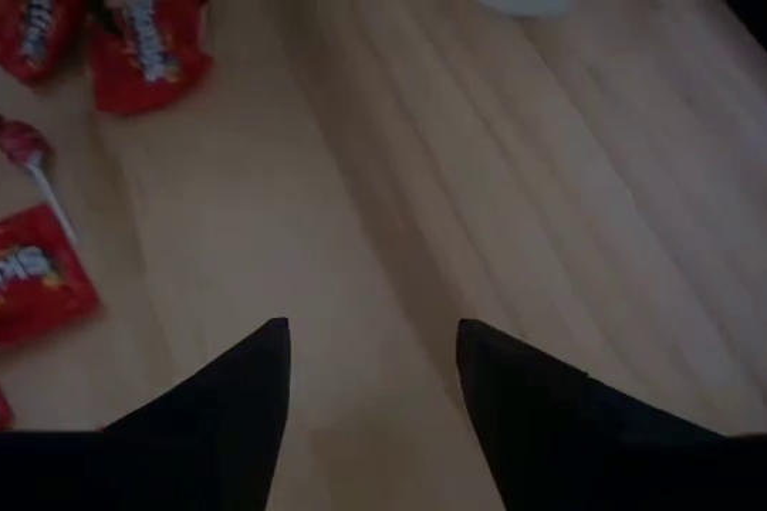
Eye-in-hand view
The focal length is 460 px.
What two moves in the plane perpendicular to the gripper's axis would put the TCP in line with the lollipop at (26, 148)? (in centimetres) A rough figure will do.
left 17 cm / up 3 cm
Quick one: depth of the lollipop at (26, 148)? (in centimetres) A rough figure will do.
about 24 cm
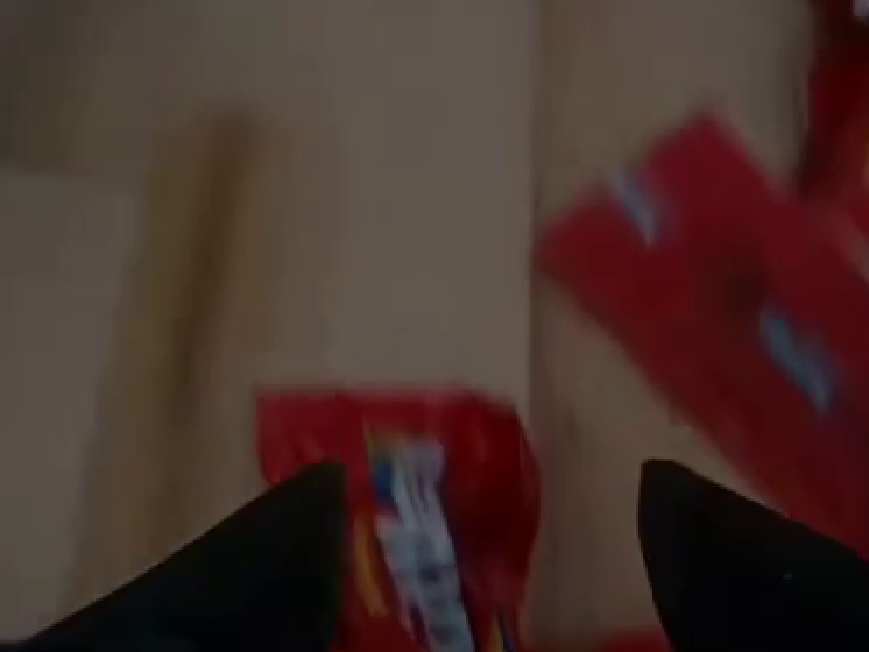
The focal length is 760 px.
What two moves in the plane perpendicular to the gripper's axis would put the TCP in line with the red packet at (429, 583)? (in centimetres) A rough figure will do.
left 1 cm / down 3 cm
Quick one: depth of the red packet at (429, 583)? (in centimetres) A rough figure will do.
about 14 cm
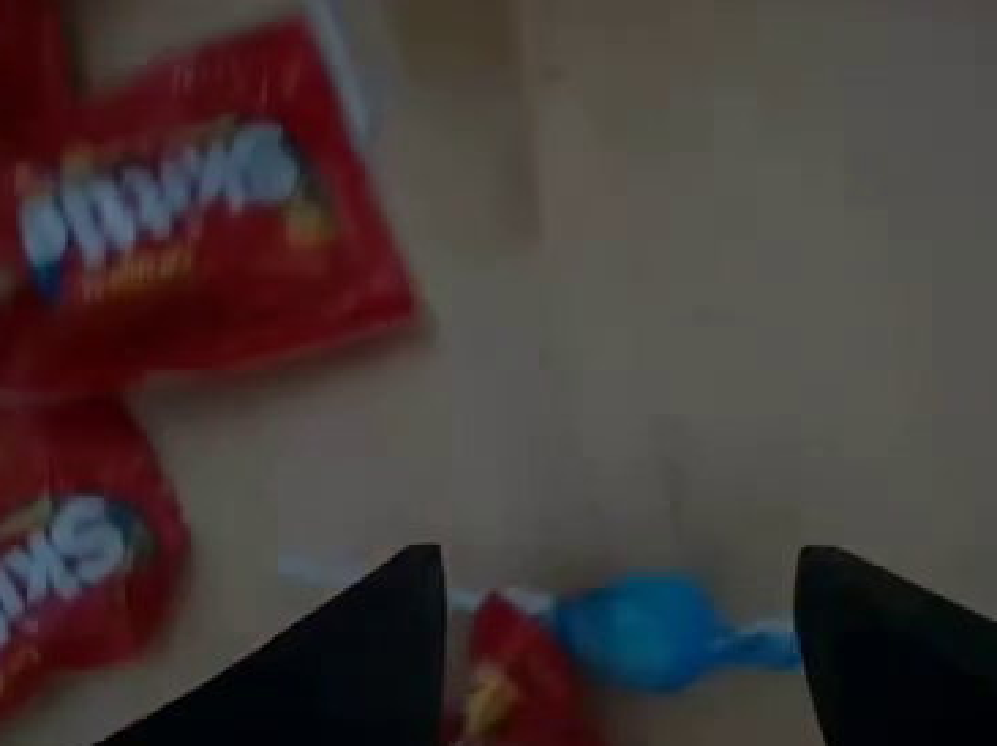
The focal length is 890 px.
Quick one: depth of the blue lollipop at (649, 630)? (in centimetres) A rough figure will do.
about 14 cm
